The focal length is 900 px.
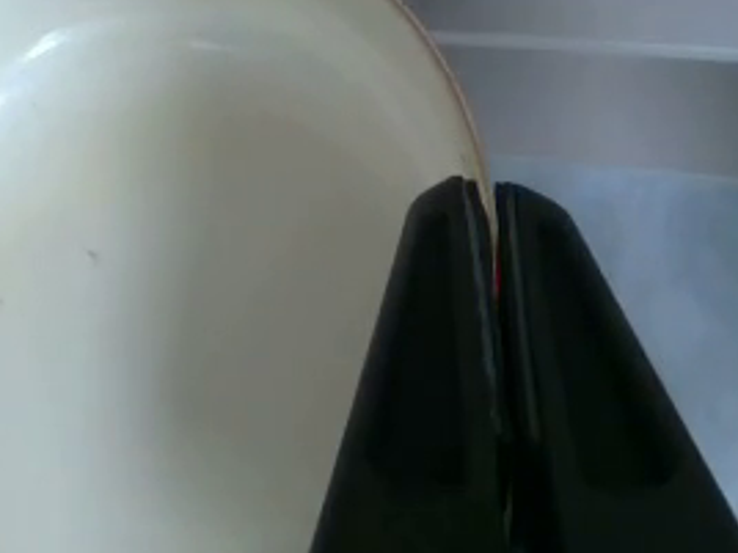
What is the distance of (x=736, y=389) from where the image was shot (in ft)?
2.575

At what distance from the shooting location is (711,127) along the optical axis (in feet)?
2.368

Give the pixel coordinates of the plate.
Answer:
[67,348]

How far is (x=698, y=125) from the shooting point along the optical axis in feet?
2.379

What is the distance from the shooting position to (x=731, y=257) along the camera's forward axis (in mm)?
795

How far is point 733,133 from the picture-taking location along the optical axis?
0.716 m
